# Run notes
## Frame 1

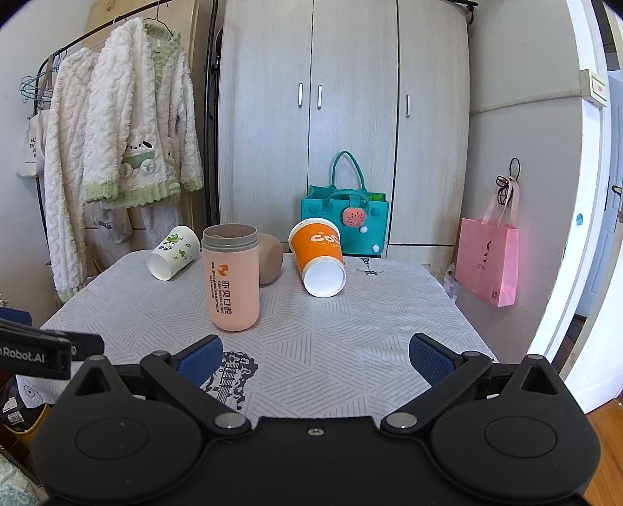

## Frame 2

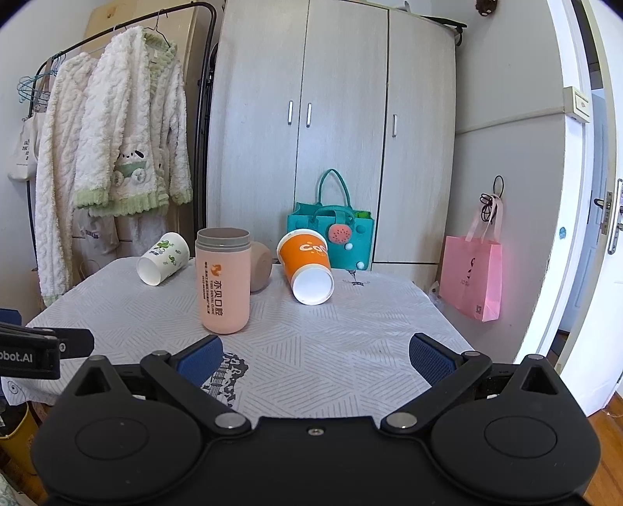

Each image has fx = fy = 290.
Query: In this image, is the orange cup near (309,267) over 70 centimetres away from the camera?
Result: Nope
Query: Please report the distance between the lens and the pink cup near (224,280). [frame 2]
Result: Approximately 28.7 centimetres.
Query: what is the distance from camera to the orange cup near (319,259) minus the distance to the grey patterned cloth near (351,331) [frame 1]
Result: About 5.3 centimetres further away.
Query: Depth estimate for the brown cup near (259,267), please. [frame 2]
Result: It's 41.5 centimetres away.
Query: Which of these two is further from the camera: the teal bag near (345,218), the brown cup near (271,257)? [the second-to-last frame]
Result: Farther: the teal bag
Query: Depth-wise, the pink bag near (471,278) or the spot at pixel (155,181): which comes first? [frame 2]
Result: Should be the spot at pixel (155,181).
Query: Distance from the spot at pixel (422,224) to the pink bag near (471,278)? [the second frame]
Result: My estimate is 39.7 centimetres.
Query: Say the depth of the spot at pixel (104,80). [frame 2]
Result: Its depth is about 51.2 centimetres.
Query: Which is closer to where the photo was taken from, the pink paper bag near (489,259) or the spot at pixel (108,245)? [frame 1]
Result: Going with the pink paper bag near (489,259).
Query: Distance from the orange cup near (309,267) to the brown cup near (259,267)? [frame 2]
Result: I get 7.4 centimetres.
